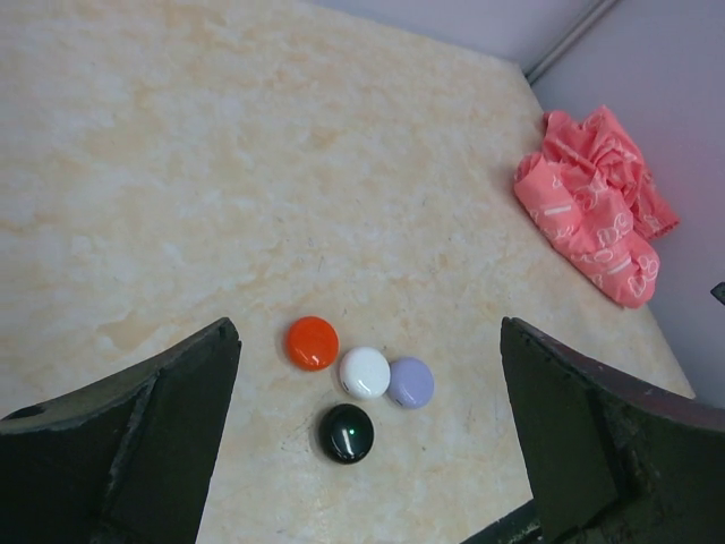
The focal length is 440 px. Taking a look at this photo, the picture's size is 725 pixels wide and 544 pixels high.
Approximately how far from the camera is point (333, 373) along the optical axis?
0.406m

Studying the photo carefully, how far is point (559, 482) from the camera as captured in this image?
0.337 ft

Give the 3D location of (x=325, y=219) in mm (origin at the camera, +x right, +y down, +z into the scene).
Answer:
(-46, -58, 481)

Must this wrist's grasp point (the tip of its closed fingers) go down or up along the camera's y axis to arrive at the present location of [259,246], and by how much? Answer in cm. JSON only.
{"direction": "up", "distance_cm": 4.4}

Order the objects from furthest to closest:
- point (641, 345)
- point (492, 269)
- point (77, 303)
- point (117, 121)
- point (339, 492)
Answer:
point (641, 345) → point (492, 269) → point (117, 121) → point (339, 492) → point (77, 303)

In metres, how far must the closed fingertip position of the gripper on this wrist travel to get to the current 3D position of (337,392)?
0.268

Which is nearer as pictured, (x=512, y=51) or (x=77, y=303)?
(x=77, y=303)

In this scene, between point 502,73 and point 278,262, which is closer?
point 278,262

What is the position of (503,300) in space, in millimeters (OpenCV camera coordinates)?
(174, 36, 568)

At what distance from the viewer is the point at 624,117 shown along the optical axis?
0.814 metres

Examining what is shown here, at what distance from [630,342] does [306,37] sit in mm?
652

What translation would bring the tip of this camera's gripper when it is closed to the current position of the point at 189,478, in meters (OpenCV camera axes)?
(-0.045, 0.032, -0.041)

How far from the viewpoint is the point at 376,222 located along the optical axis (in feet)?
1.694

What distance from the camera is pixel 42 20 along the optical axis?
0.413 metres

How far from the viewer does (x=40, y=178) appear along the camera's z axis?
1.154 feet

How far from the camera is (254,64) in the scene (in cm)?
52.8

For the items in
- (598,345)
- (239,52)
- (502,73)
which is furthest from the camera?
(502,73)

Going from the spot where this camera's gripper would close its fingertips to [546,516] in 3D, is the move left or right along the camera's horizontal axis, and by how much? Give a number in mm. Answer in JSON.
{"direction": "right", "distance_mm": 44}

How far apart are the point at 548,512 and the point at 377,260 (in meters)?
0.393

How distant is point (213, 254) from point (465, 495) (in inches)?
12.87

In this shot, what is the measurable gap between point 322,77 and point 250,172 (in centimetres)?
20.7

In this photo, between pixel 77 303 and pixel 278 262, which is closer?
pixel 77 303

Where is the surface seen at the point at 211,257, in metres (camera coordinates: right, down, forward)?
(-0.141, -0.013, 0.396)

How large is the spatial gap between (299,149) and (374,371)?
0.874 ft

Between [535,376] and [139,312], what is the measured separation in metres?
0.321

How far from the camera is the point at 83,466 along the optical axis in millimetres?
69

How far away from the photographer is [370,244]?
19.61 inches
